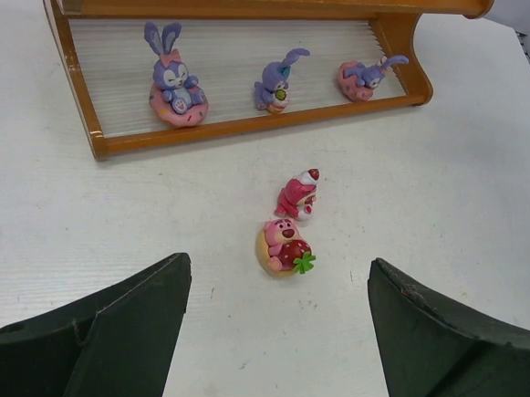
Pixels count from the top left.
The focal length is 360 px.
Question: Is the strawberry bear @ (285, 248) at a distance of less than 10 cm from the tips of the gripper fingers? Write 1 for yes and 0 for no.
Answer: 0

